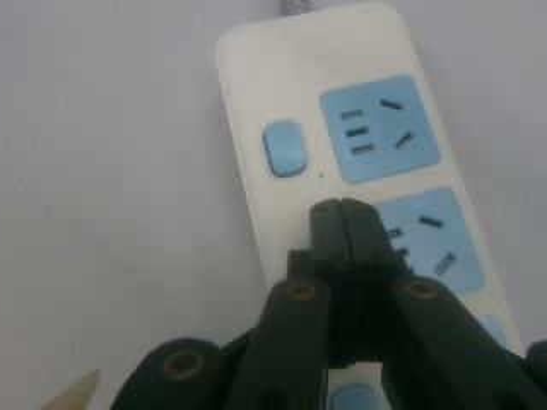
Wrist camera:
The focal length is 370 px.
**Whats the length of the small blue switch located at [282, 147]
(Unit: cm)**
1.8 cm.

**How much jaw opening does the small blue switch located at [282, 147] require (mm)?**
Best guess: 12 mm.

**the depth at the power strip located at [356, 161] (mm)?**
121 mm from the camera.

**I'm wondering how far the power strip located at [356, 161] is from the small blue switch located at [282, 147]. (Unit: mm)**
Somewhere around 24 mm.

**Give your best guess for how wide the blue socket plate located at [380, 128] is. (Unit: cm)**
3.3 cm

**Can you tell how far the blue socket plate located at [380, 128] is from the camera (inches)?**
The blue socket plate located at [380, 128] sits about 4.9 in away.

